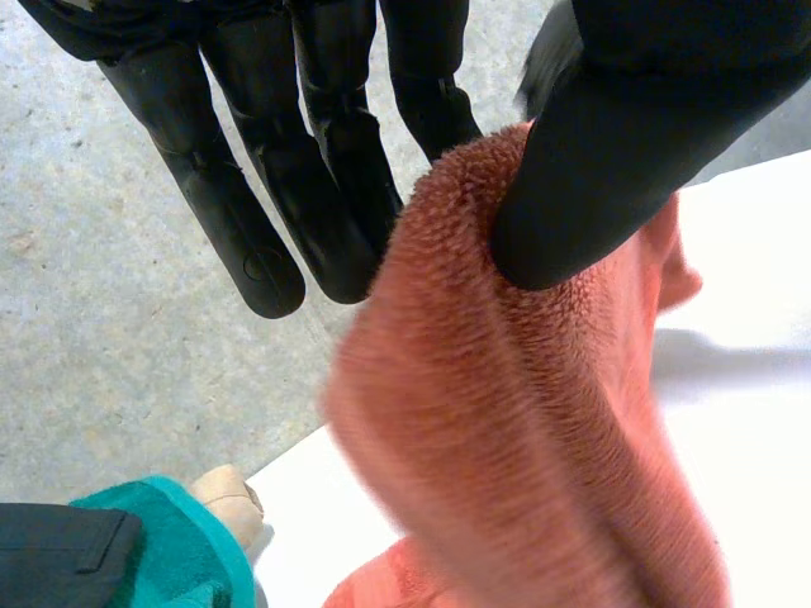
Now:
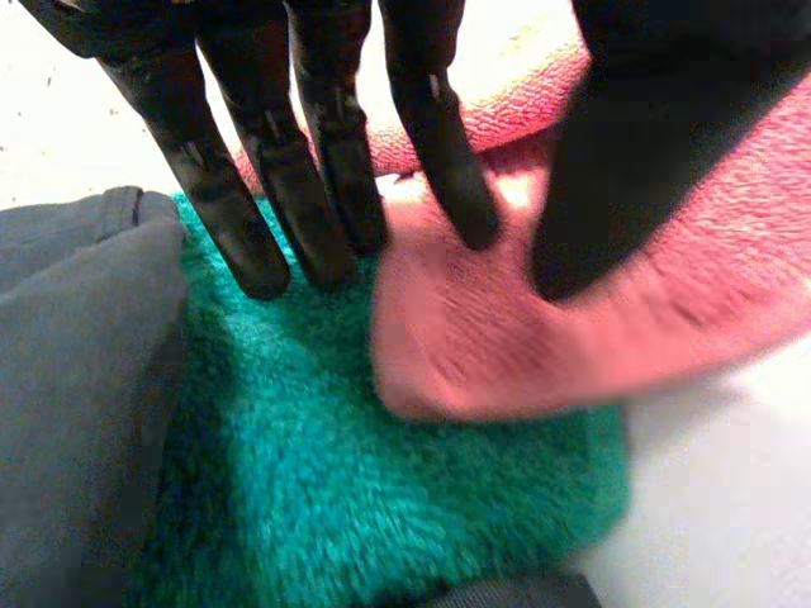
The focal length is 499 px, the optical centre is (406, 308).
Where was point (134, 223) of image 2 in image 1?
[102, 563]
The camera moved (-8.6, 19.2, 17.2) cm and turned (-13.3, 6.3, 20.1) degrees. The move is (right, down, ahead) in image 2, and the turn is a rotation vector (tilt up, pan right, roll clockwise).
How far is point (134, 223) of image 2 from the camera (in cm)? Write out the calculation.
In image 1: (102, 563)
Lens distortion: small
Without the rotation = (102, 563) rotated by (13.3, -6.3, -20.1) degrees = (146, 534)
Shift in y = 534 - 223 = 311 px
Pixels from centre = 534 - 308 = 226 px
Depth = (focal length * move down - pixels from centre * move ahead) / shift = (499 * 19.2 - 226 * 17.2) / 311 = (9580.8 - 3887.2) / 311 = 5693.6 / 311 = 18.3 cm
